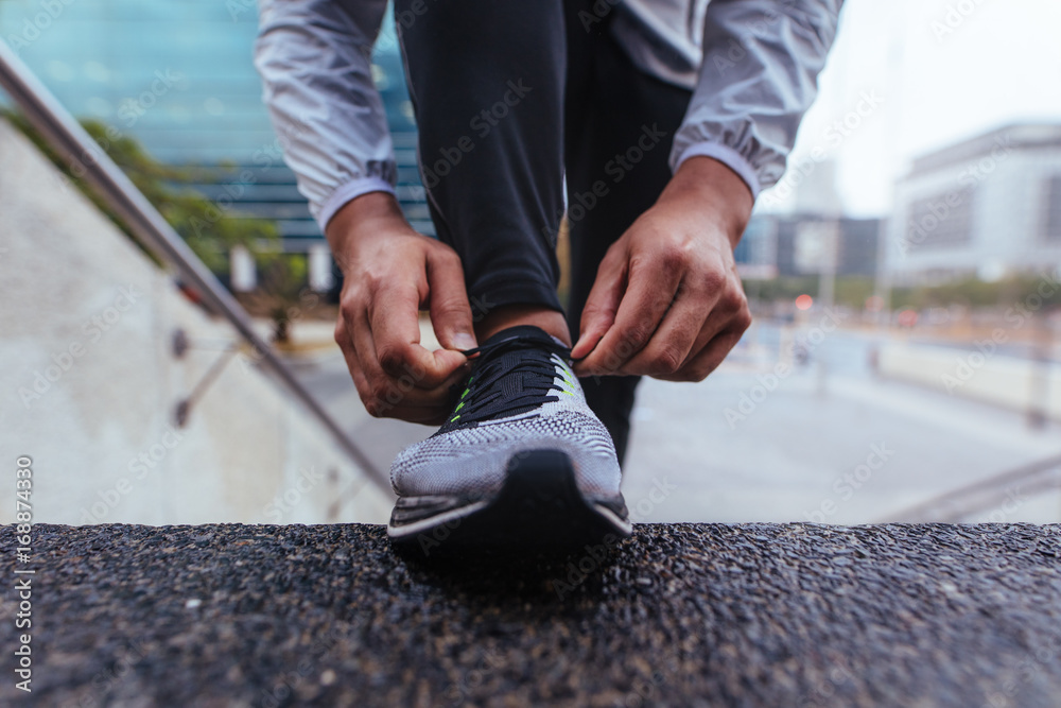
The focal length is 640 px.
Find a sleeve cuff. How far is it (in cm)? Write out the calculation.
Location: (726, 160)
Opposite edges: (690, 145), (761, 187)
Span in the image = √((761 - 690)² + (187 - 145)²) = 82 px
Real span ≈ 5.5 cm
Depth = focal length · real span / span in the image = 640 · 5.5 / 82 = 42.9 cm
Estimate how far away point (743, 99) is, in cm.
44.5
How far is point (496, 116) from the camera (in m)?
0.419
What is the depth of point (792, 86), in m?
0.461
